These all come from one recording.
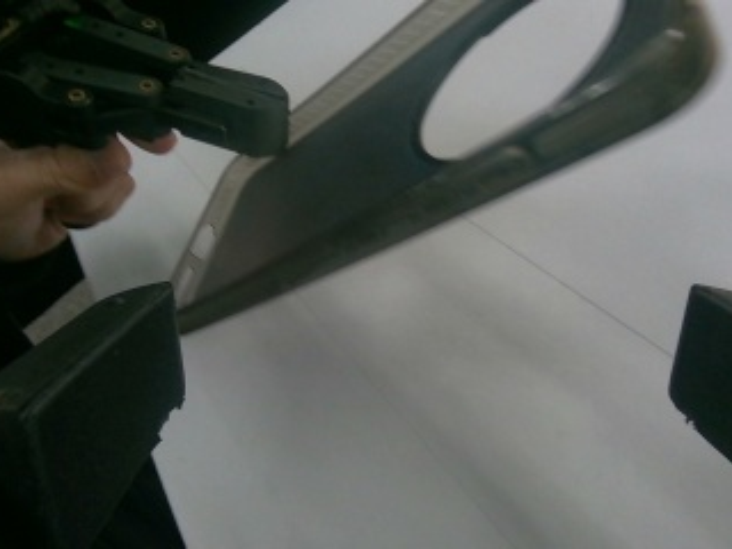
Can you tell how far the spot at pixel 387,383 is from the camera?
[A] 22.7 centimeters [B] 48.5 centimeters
[A] 22.7 centimeters
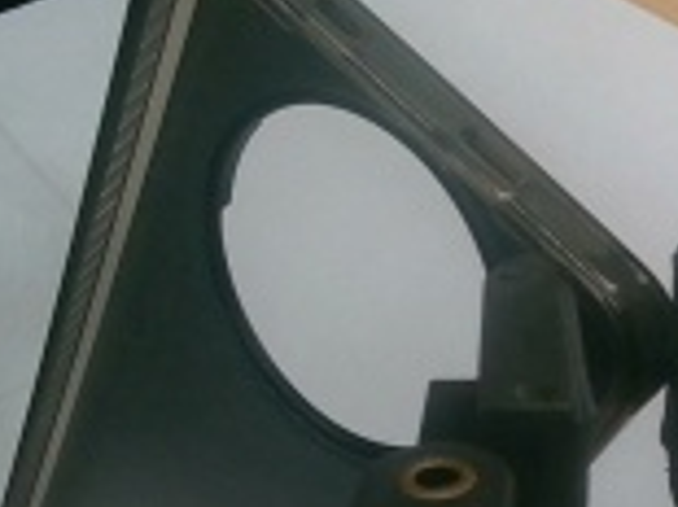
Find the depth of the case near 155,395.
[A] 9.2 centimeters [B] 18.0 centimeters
[B] 18.0 centimeters
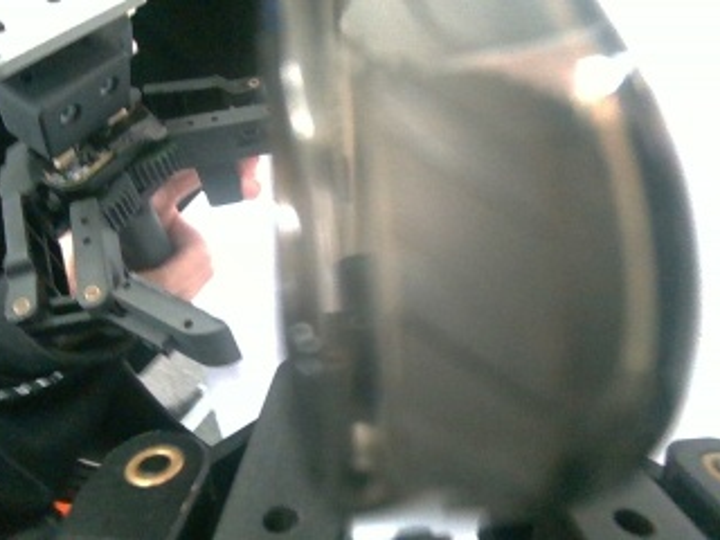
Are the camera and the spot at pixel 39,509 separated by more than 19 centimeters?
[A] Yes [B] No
[A] Yes
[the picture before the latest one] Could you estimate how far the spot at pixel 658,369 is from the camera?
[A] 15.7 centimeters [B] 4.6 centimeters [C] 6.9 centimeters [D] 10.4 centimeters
[D] 10.4 centimeters
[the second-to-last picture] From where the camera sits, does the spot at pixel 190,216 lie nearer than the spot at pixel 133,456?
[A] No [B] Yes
[B] Yes
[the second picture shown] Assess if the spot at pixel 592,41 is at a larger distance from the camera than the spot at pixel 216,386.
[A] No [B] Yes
[B] Yes
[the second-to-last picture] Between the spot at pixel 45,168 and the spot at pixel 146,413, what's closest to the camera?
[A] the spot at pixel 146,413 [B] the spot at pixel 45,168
[A] the spot at pixel 146,413
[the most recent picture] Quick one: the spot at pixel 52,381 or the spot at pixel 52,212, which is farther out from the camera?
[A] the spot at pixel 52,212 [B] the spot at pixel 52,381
[B] the spot at pixel 52,381
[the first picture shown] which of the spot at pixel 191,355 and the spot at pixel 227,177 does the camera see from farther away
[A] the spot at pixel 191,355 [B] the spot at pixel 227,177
[A] the spot at pixel 191,355
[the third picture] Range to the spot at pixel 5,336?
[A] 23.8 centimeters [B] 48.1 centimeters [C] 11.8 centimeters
[A] 23.8 centimeters
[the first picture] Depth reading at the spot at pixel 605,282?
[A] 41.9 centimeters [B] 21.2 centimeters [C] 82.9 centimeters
[B] 21.2 centimeters
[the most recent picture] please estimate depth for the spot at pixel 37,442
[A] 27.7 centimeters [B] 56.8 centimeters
[A] 27.7 centimeters
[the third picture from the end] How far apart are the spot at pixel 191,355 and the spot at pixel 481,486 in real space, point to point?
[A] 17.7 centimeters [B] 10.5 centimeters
[A] 17.7 centimeters
